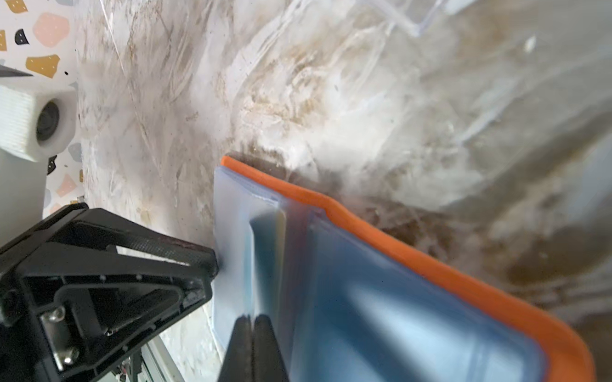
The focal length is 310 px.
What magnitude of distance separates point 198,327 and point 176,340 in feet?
0.17

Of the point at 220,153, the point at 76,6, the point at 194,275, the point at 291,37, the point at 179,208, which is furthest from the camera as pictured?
the point at 76,6

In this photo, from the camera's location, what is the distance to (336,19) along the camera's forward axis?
0.350 ft

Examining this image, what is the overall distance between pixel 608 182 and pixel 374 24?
65 millimetres

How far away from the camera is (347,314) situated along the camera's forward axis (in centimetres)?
10.6

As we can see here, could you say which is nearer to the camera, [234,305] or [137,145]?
[234,305]

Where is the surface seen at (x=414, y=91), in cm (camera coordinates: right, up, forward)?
(3.0, 2.7, 9.3)

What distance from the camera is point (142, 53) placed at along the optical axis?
9.41 inches

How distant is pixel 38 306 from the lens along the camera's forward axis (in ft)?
0.39

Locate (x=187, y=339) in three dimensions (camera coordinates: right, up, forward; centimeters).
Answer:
(-9.3, -10.7, 23.8)

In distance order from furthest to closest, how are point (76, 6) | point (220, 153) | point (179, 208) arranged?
point (76, 6) > point (179, 208) > point (220, 153)

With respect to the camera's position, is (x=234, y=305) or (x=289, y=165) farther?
(x=234, y=305)

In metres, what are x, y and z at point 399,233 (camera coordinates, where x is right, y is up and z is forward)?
(0.028, -0.012, 0.104)

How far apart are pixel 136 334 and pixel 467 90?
0.524ft

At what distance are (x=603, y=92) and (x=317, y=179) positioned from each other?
0.08 m

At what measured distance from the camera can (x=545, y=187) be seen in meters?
0.08

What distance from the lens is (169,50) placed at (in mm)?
201

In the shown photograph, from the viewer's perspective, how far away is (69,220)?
149 millimetres

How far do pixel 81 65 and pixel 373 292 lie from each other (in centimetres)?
55.5

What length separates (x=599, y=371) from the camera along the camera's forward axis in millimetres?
79

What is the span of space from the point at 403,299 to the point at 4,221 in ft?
0.57

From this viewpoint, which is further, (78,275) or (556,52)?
(78,275)

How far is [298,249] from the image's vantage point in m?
0.12
